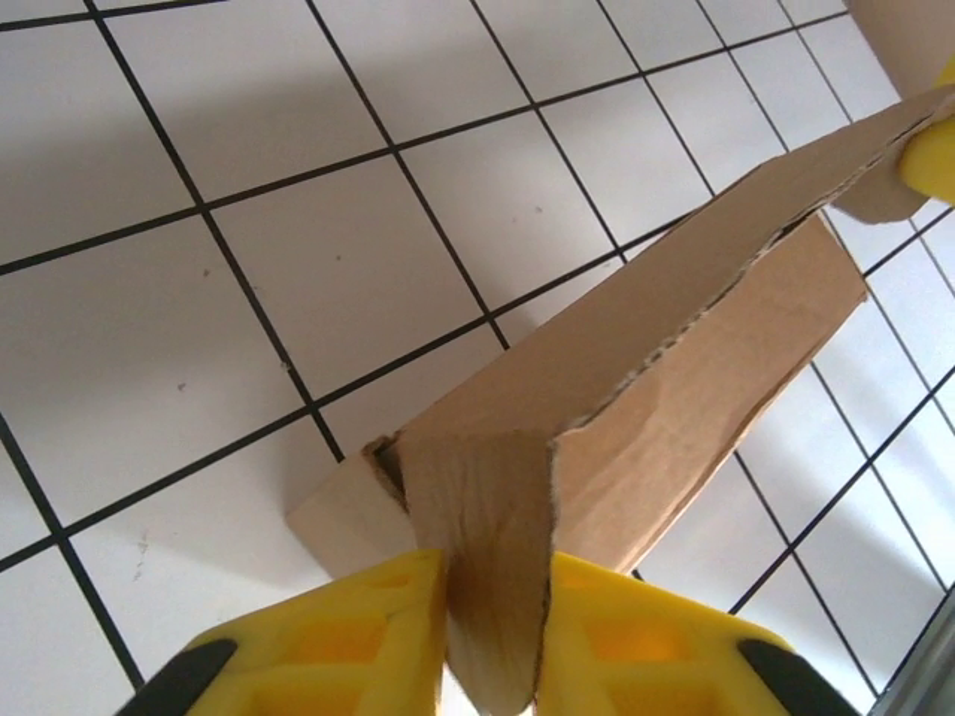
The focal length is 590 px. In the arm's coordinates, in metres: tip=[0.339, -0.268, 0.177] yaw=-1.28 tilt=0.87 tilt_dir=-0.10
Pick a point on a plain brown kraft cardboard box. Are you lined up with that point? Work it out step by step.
Plain brown kraft cardboard box: at (572, 406)
Spot straight below the gripper: (311, 563)
Gap right in the image ≈ -0.003 m
Gap up in the image ≈ 0.020 m
Image right, in the arm's axes = (cos(yaw), sin(yaw)) = (cos(-1.28), sin(-1.28)) = (0.287, -0.958)
Image up, in the arm's axes = (-sin(yaw), cos(yaw)) = (0.958, 0.287)
Move = gap right × image right + gap up × image up = -0.003 × (0.287, -0.958) + 0.020 × (0.958, 0.287) = (0.018, 0.009) m
Goal = tip + move = (0.339, -0.268) + (0.018, 0.009) = (0.357, -0.259) m
Length of the move = √(0.018² + 0.009²) = 0.02012 m
Lined up (within 0.02 m)? 0.02012 ≥ 0.02, so no
